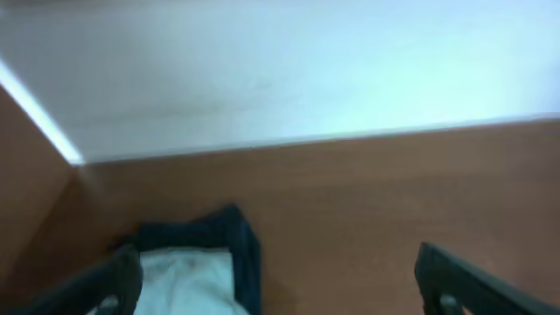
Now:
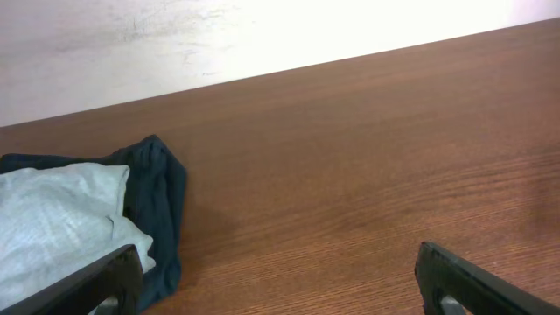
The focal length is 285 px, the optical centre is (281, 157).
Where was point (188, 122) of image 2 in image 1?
[256, 187]
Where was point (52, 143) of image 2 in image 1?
[151, 189]
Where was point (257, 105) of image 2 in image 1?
[310, 178]
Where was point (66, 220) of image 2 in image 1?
[211, 308]
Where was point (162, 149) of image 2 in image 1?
[246, 228]
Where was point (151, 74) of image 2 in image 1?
[225, 133]
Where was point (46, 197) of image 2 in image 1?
[198, 291]
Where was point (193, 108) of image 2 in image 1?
[258, 171]
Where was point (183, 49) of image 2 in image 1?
[253, 118]
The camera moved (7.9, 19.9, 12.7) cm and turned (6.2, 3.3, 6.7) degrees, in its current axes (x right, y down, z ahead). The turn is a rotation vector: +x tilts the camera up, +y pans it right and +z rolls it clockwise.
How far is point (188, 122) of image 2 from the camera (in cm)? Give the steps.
Same point in image 1: (256, 187)
Lens distortion: small
Without the rotation = (256, 187) rotated by (-6.2, -3.3, -6.7) degrees = (244, 223)
Disparity in y = 223 - 122 = 101 px
Pixels from centre = 223 - 157 = 66 px
Depth = (focal length × move down - pixels from centre × move ahead) / disparity = (285 × 19.9 - 66 × 12.7) / 101 = (5671.5 - 838.2) / 101 = 4833.3 / 101 = 47.9 cm
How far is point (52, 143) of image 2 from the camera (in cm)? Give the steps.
Same point in image 1: (151, 189)
Lens distortion: small
Without the rotation = (151, 189) rotated by (-6.2, -3.3, -6.7) degrees = (134, 239)
Disparity in y = 239 - 143 = 96 px
Pixels from centre = 239 - 157 = 82 px
Depth = (focal length × move down - pixels from centre × move ahead) / disparity = (285 × 19.9 - 82 × 12.7) / 96 = (5671.5 - 1041.4) / 96 = 4630.1 / 96 = 48.2 cm
